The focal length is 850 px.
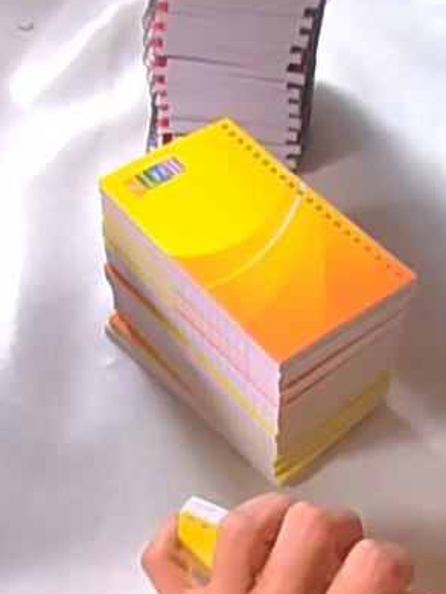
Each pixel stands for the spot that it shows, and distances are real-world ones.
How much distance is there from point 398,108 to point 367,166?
0.230 ft

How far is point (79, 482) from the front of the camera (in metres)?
0.411

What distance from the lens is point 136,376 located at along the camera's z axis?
1.478 feet

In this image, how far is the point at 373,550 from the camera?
0.980 ft

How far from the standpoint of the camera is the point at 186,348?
0.414 m

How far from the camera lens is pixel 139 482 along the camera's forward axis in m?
0.415

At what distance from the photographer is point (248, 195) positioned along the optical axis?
40.1cm

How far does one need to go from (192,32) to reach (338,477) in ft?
0.846

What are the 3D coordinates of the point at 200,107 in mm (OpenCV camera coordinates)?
(-14, -115, 521)

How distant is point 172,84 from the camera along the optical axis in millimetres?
511

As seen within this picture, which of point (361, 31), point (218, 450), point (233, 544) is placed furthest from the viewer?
point (361, 31)

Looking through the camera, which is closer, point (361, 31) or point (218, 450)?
point (218, 450)

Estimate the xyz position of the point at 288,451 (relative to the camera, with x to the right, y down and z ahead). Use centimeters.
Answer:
(3.0, 7.2, 40.2)

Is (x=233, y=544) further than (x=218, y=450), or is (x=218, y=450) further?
(x=218, y=450)

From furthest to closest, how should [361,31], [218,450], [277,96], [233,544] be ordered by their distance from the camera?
[361,31] → [277,96] → [218,450] → [233,544]

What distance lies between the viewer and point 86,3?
25.75 inches

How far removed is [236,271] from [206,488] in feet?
0.381

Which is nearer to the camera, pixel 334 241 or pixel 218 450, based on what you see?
pixel 334 241

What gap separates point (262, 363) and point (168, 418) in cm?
9.9

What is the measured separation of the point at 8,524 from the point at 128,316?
0.123 m

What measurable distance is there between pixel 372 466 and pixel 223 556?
14.6cm

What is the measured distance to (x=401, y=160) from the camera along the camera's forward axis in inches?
22.73

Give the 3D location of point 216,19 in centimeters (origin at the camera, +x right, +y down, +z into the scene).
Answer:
(-0.4, -15.5, 47.8)
